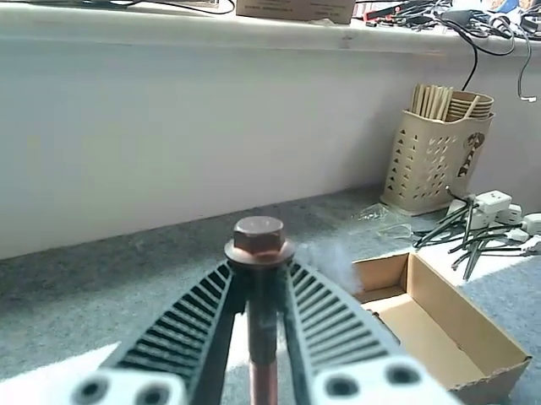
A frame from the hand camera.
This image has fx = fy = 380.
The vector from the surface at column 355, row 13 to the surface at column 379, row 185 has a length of 30.0 centimeters.
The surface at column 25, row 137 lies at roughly 39.7 centimeters from the camera.
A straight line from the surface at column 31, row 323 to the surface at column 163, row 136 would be 24.3 centimeters long.
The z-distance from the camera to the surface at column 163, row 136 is 46.9 centimeters.
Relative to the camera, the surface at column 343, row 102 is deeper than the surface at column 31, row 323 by 21.9 centimeters.
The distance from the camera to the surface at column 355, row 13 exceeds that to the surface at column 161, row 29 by 25.4 centimeters.
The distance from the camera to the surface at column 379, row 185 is 71.2 centimeters.
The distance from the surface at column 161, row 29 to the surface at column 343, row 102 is 30.0 centimeters.
